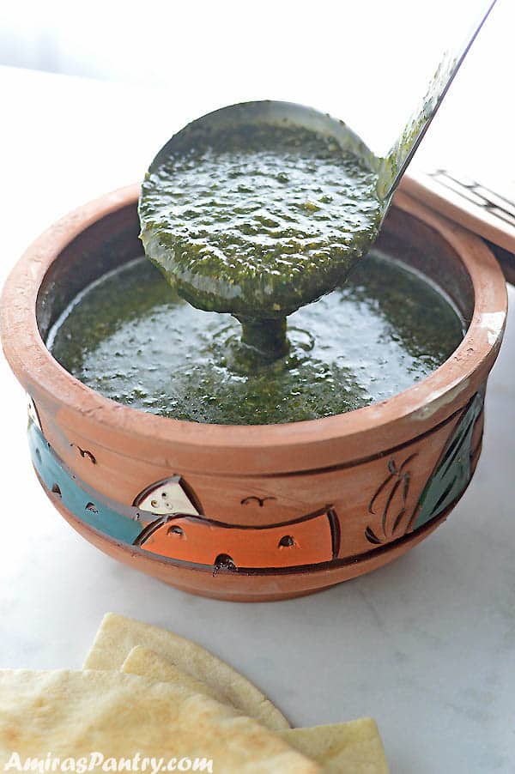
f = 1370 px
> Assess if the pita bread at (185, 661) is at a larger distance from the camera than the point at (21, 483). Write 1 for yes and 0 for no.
0
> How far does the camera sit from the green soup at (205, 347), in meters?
Approx. 0.555 meters.
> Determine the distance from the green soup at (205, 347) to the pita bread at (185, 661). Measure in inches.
Approx. 5.0 inches.
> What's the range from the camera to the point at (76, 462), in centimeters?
Approx. 48.5 centimeters.
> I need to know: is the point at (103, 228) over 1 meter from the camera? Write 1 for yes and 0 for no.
0
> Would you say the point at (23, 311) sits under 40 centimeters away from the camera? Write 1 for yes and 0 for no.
0
